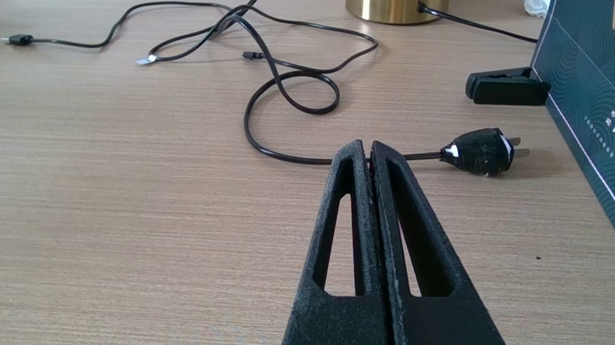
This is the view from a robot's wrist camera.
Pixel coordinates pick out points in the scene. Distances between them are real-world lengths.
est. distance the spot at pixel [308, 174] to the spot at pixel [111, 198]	12.8cm.
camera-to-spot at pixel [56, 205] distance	29.4cm.
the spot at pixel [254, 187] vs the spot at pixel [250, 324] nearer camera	The spot at pixel [250, 324].
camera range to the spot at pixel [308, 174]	31.2cm.
